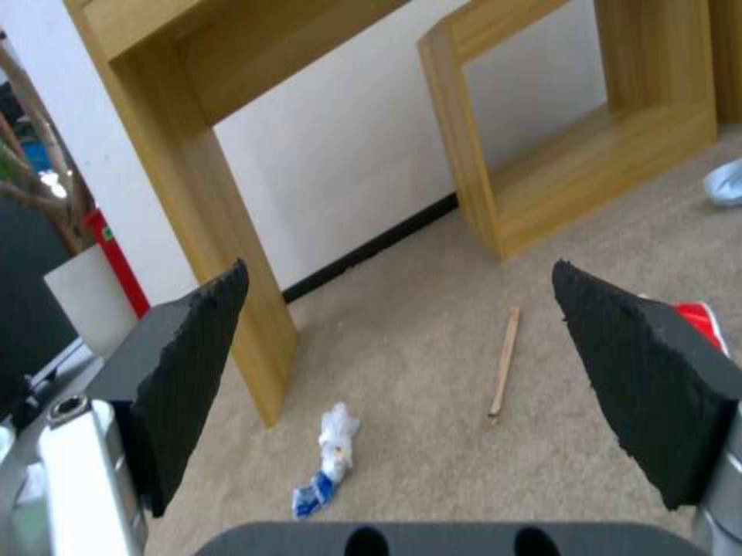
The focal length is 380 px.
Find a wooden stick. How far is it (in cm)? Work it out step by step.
Location: (508, 344)
Opposite edges: (492, 422), (517, 307)
Size in the image = sqrt((517 - 492)^2 + (422 - 307)^2) = 118 px
Actual size: about 23.7 cm
Depth = focal length * actual size / size in the image = 380 * 23.7 / 118 = 76.3 cm
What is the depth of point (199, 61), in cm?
103.6
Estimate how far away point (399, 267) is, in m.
1.309
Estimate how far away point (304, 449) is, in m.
0.815
